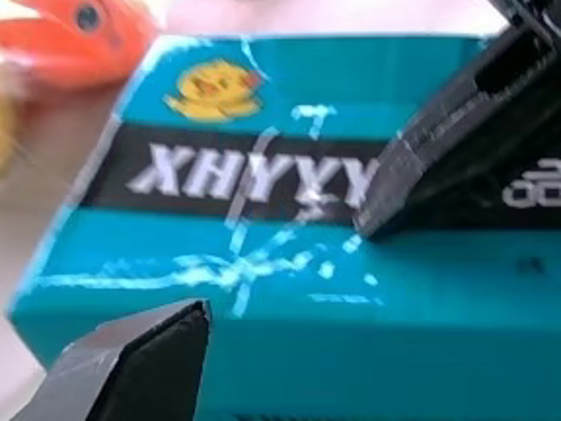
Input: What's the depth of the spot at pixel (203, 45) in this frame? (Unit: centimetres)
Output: 29.6 cm, roughly.
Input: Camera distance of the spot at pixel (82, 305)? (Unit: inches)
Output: Roughly 8.5 in from the viewpoint.
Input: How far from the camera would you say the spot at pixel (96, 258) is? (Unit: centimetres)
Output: The depth is 22.8 cm.
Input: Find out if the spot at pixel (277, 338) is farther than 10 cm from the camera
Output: yep
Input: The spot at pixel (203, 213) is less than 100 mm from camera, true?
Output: nope
